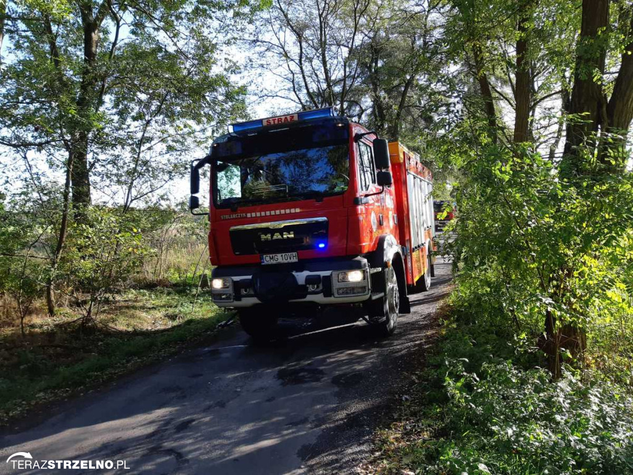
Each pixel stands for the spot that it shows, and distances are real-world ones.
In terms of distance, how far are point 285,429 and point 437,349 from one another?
8.88ft

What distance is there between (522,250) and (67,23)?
33.8 ft

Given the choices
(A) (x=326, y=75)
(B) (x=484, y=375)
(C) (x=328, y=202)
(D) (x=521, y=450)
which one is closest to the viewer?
(D) (x=521, y=450)

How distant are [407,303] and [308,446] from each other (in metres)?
4.20

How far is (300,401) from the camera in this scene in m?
4.57

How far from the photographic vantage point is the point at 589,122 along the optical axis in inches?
199

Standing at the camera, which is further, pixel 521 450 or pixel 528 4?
pixel 528 4

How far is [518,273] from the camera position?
15.6ft

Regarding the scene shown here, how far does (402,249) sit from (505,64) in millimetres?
4025

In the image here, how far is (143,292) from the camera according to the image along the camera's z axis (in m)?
10.4

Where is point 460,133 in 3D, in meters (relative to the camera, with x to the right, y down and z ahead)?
(1.85, -1.34, 5.45)

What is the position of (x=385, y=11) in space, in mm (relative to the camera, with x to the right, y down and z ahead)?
(2853, -9352, 17531)

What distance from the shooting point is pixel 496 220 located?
454 cm

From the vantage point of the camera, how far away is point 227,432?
397cm

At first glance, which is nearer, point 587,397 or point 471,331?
point 587,397

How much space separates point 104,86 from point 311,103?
1220 cm

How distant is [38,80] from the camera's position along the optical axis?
23.1ft

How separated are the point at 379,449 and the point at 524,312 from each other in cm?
192

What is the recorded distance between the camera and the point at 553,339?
16.7ft

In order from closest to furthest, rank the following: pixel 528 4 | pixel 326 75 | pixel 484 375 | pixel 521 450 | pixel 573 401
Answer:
pixel 521 450
pixel 573 401
pixel 484 375
pixel 528 4
pixel 326 75

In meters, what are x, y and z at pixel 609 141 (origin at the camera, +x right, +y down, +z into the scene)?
(2.96, -0.97, 4.28)

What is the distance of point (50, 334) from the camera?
724 cm

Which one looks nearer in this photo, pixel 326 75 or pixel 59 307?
pixel 59 307
